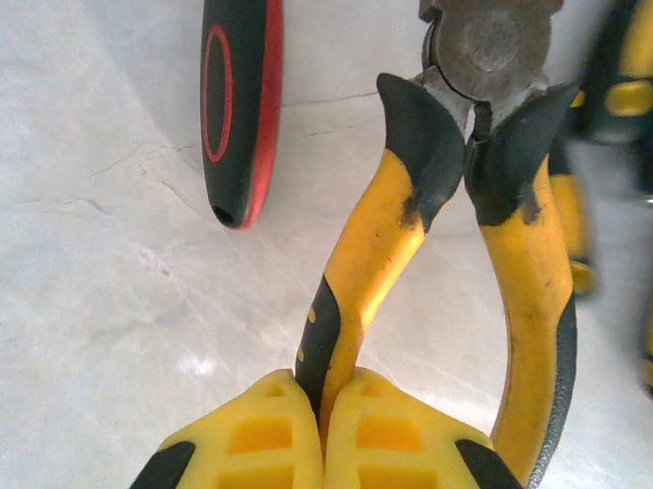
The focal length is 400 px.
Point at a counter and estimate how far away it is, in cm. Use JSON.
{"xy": [92, 306], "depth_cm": 12.4}
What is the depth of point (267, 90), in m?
0.093
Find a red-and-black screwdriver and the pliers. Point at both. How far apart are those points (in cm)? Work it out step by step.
Red-and-black screwdriver: pixel (240, 102), depth ~ 9.3 cm
Pliers: pixel (403, 204), depth ~ 6.7 cm
Difference across the image ~ 4.2 cm
Depth difference = 9.3 - 6.7 = 2.6 cm
Straight-line distance = sqrt(difference across the image**2 + depth difference**2) = sqrt(4.2**2 + 2.6**2) = 4.9 cm
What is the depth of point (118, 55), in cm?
10.7
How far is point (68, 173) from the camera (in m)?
0.114
